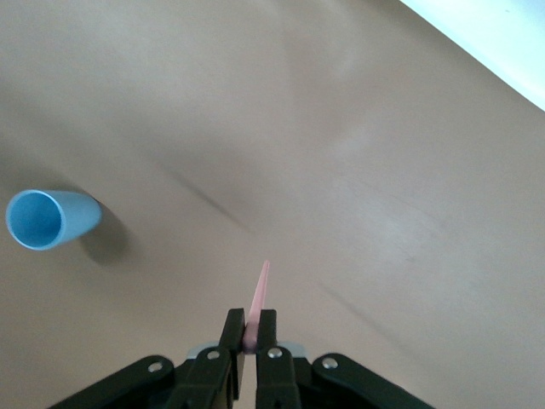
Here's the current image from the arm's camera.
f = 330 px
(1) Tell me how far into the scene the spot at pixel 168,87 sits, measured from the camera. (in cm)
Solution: 49.5
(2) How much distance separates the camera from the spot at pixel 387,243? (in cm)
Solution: 49.2
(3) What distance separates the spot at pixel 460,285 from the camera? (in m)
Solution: 0.489
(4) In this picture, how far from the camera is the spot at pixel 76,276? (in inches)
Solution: 21.0
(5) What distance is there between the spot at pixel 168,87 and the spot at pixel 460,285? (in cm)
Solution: 53.0
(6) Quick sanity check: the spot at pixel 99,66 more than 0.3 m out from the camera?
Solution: yes
